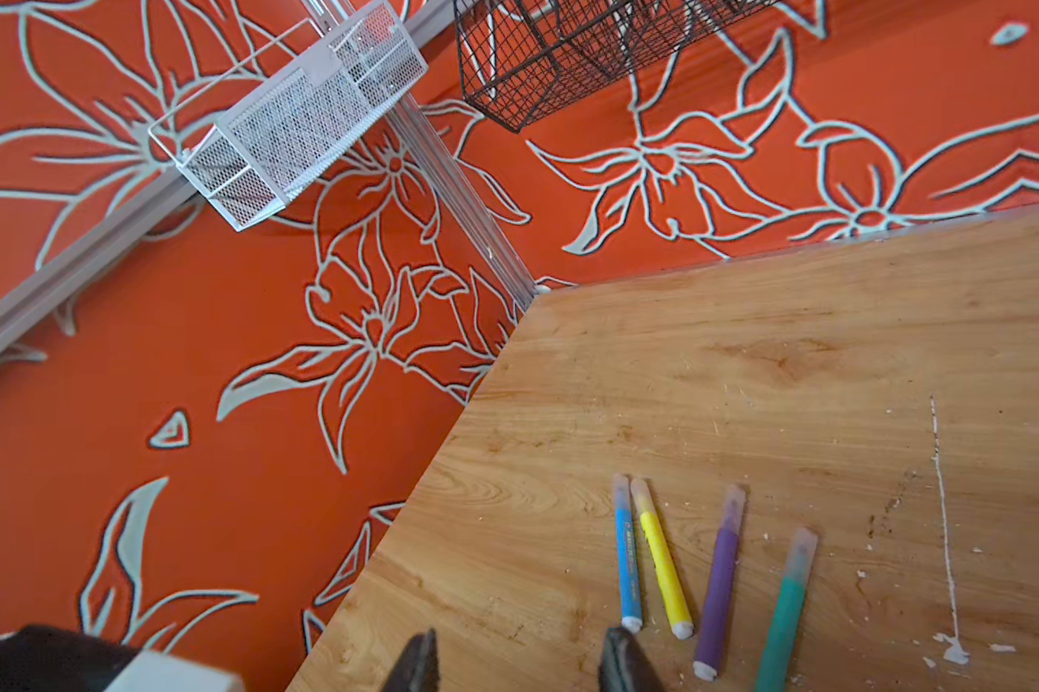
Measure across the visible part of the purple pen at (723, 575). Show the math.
Actual size: about 13.5 cm
Endpoints: (704, 679), (740, 487)
Size in the image = sqrt((740 - 704)^2 + (679 - 487)^2) = 195 px
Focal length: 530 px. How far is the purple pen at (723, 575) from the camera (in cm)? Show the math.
Distance from the camera = focal length * actual size / size in the image = 530 * 13.5 / 195 = 36.7 cm
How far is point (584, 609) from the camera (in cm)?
43.7
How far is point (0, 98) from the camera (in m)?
0.480
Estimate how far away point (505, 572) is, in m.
0.513
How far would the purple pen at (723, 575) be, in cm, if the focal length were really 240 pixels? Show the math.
Distance from the camera = focal length * actual size / size in the image = 240 * 13.5 / 195 = 16.6 cm
